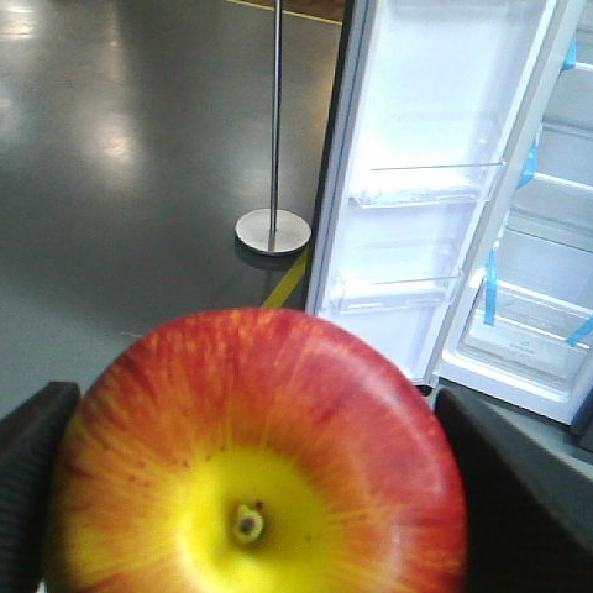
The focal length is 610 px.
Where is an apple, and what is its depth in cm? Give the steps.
Pixel: (257, 457)
Endpoints: (61, 450), (450, 450)
Size in pixels = 450 − 61 = 389 px
True size ≈ 6.0 cm
Depth = focal length × true size ÷ size in pixels = 610 × 6.0 ÷ 389 = 9.4 cm
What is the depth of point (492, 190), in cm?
121.7
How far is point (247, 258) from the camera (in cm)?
210.2
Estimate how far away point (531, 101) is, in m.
1.111
